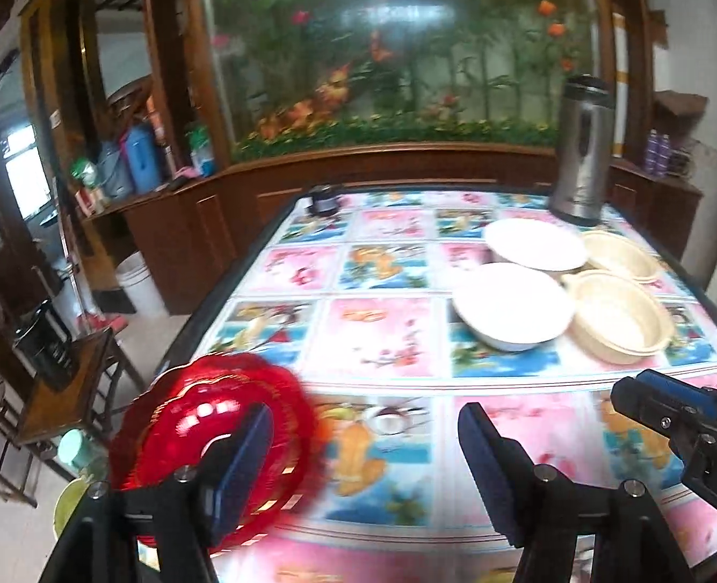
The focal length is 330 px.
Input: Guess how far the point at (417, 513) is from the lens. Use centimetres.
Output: 20.3 cm.
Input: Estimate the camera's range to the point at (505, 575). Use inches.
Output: 5.8 in.
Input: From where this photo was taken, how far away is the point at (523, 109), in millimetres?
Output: 1179 mm.
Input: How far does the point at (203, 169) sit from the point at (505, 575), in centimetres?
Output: 166.2 cm.
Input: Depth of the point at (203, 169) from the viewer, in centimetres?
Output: 136.5 cm.
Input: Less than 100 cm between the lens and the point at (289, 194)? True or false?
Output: False.
